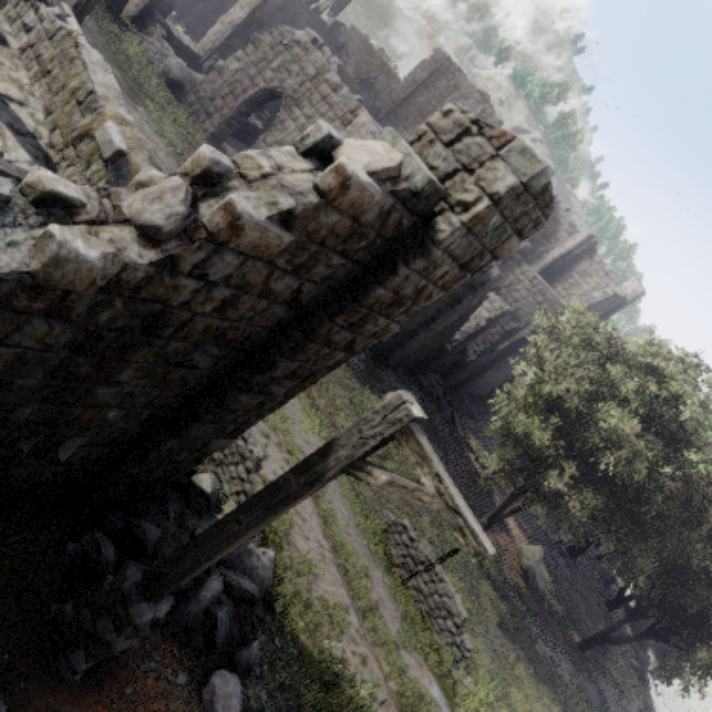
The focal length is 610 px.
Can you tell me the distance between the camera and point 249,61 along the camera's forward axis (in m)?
23.9

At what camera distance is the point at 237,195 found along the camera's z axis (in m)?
4.78

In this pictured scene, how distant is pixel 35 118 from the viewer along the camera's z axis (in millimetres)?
10106

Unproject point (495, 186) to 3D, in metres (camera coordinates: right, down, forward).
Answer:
(1.43, -1.78, 6.26)

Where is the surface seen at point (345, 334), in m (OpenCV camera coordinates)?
(-0.14, -0.29, 7.28)

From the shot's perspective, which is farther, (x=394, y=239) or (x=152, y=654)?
(x=152, y=654)

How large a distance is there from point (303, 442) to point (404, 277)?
28.3 feet

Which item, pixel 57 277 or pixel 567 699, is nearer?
pixel 57 277

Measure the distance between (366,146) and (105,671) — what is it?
21.2 ft

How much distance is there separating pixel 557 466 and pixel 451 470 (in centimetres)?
708

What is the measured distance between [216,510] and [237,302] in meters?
5.65

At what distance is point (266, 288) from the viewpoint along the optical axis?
5965 mm

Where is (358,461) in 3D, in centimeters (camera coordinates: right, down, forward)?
(1, 94, 572)

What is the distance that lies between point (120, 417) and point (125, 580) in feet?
5.61

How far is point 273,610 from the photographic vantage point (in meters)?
10.3

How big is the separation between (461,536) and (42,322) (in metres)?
3.81

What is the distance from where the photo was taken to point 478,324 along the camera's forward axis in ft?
95.0

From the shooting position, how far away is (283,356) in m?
7.06

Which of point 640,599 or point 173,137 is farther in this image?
point 640,599

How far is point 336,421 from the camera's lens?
677 inches

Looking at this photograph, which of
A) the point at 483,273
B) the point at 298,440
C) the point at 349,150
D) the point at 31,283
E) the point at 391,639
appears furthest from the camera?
the point at 483,273

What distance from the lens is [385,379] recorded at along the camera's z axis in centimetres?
2441

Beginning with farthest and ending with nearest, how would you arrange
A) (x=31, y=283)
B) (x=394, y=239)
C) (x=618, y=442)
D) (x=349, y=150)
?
1. (x=618, y=442)
2. (x=394, y=239)
3. (x=349, y=150)
4. (x=31, y=283)
